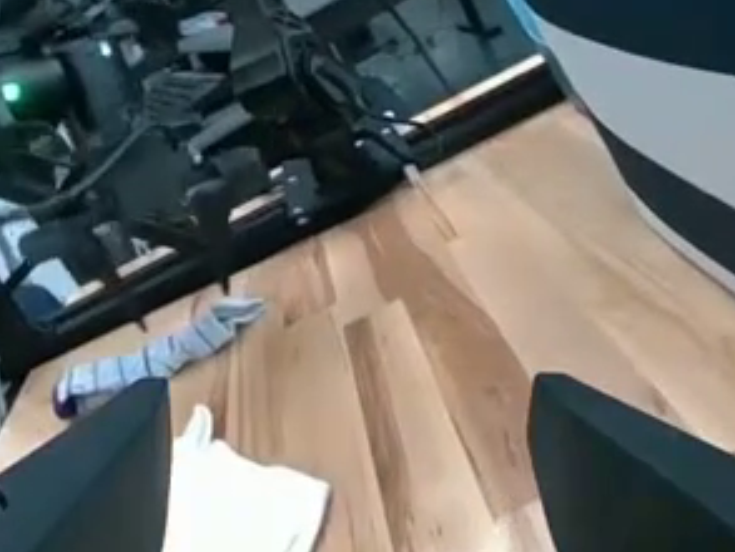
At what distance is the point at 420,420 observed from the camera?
1.370 feet

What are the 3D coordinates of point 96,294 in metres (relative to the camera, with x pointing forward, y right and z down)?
(0.789, -0.270, 0.019)

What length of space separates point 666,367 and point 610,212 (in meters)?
0.17

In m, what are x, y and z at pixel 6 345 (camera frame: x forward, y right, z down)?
(0.740, -0.341, 0.065)

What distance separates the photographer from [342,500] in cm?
39.0

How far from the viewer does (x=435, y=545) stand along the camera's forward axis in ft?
1.11

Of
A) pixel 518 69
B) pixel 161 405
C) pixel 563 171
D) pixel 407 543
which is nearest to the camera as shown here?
pixel 161 405

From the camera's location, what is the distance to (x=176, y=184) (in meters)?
0.58

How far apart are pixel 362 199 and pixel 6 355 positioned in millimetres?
365

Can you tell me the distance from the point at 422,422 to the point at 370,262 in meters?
0.22

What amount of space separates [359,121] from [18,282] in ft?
1.14

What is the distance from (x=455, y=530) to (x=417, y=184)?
0.42 meters

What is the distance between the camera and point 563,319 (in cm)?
44.2

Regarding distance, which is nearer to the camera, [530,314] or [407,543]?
[407,543]

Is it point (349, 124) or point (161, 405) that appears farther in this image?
point (349, 124)

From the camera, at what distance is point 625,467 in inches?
3.32

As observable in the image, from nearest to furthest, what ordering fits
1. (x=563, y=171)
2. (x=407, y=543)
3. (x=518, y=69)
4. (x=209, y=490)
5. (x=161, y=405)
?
(x=161, y=405) < (x=407, y=543) < (x=209, y=490) < (x=563, y=171) < (x=518, y=69)

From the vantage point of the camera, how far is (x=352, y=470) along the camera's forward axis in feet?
1.33

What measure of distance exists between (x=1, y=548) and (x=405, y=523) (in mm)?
312

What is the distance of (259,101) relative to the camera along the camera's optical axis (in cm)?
68.9

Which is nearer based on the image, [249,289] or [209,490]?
[209,490]

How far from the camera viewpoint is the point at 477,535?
1.092 feet

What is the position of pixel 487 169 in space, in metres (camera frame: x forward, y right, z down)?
(0.673, 0.095, -0.086)
